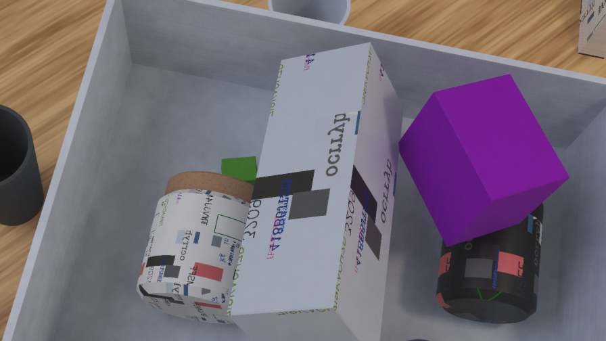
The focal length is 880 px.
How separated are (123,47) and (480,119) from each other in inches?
11.83

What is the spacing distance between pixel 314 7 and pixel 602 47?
0.878ft

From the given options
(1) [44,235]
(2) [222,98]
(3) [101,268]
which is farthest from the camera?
(2) [222,98]

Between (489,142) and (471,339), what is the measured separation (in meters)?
0.189

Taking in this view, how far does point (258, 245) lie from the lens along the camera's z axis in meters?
0.565

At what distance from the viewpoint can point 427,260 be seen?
72.8 centimetres

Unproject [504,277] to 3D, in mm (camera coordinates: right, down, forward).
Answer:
(148, 79, 649)

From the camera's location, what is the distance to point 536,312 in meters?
0.720

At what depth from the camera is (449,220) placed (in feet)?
2.057

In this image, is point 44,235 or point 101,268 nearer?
point 44,235

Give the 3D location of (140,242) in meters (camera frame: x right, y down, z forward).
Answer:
(-0.131, 0.058, 0.711)

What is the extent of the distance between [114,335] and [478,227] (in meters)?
0.288

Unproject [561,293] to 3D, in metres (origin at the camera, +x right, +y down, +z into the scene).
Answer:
(0.210, 0.100, 0.720)

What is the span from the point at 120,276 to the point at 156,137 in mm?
124

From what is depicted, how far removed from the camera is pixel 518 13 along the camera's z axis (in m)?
0.833

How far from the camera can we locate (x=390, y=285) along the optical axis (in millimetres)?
717

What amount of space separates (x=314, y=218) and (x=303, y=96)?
111 millimetres

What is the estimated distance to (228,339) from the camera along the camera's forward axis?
2.259 feet

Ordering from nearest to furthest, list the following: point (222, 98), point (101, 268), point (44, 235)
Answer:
point (44, 235), point (101, 268), point (222, 98)

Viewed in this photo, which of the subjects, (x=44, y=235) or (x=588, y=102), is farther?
(x=588, y=102)

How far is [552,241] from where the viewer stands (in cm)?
74.5

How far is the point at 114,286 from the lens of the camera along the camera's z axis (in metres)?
0.696
